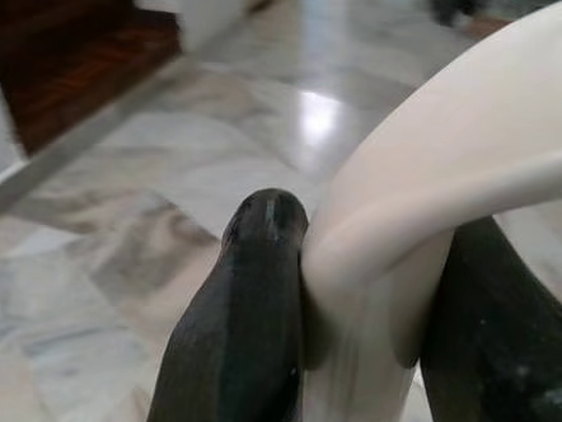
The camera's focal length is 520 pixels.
The 3D distance between the surface at (492, 46) and the surface at (401, 290) comes to 0.034 m.
The surface at (477, 279) is at a depth of 0.067 m.
The range from the camera to the surface at (441, 279) is 0.072 m.
As the crow flies, the surface at (33, 345) to the surface at (390, 296) is 1.094 m.
The z-distance from the camera to the surface at (492, 46) is 0.065 m.
The range from the camera to the surface at (401, 290) is 0.068 m.
The camera is separated from the surface at (349, 290) by 0.068 m.
The depth of the surface at (390, 296) is 0.068 m.
